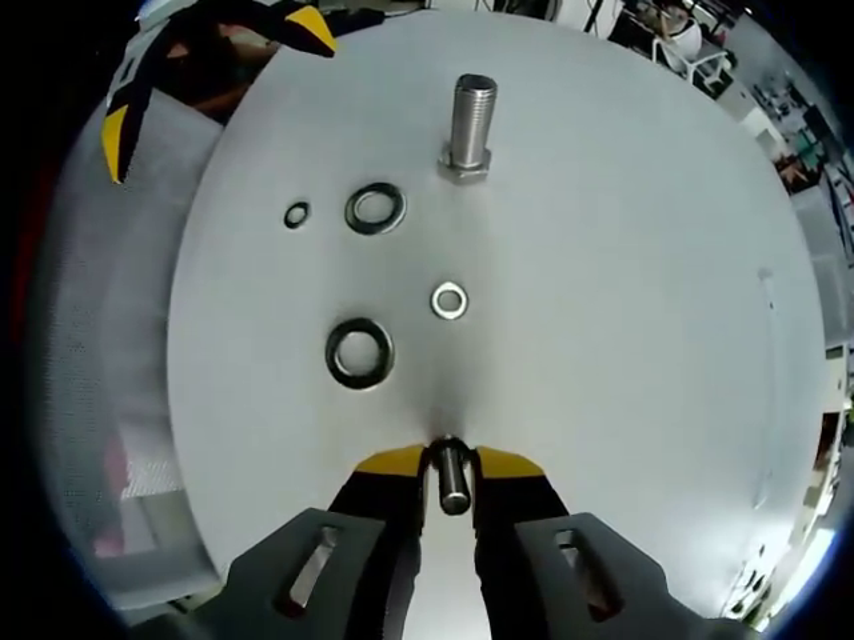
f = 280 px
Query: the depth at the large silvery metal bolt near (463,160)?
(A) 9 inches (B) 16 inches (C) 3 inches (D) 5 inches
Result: (D)
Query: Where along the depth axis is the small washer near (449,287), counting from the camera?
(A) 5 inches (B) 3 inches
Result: (A)
